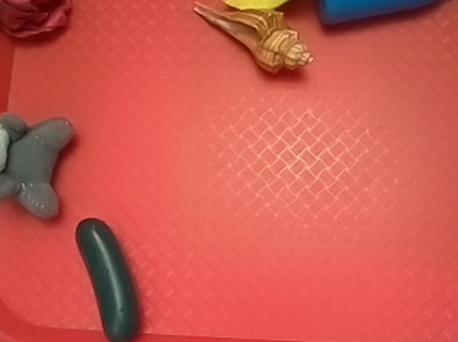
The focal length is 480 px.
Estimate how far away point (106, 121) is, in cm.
30.1
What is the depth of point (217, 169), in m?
0.295
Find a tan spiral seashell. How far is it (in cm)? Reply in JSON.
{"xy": [257, 36], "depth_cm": 28.5}
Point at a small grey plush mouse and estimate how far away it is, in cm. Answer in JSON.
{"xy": [9, 159], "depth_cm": 29.0}
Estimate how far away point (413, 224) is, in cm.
28.6
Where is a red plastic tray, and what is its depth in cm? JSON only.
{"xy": [308, 253], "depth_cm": 28.7}
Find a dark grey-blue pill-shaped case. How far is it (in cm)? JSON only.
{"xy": [109, 280], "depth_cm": 27.5}
